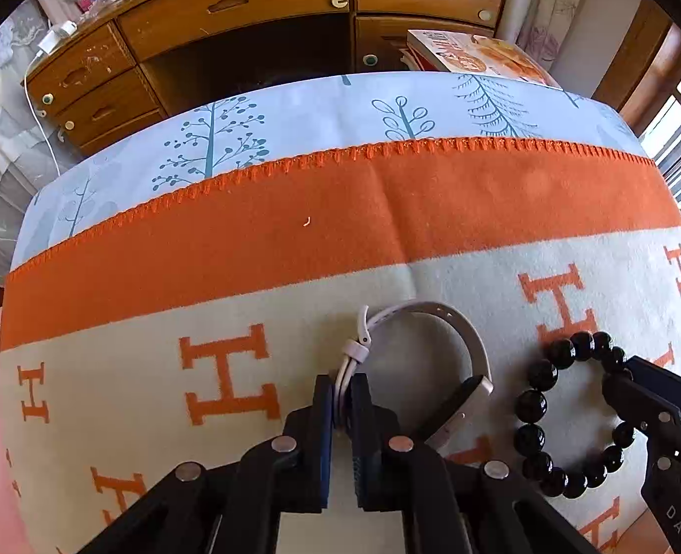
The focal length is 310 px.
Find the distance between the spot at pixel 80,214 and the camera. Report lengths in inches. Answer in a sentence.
It's 6.8 inches away.

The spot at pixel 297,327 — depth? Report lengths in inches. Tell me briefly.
Depth: 5.3 inches.

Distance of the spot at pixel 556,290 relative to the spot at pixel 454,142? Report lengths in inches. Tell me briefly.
~4.1 inches

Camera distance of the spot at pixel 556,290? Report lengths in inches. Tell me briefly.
Maybe 5.3 inches.

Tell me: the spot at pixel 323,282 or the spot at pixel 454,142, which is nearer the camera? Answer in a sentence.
It's the spot at pixel 323,282.

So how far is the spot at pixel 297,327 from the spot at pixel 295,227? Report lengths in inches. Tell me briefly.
Roughly 2.0 inches.

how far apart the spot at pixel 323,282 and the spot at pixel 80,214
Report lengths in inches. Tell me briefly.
Roughly 8.0 inches in a straight line.

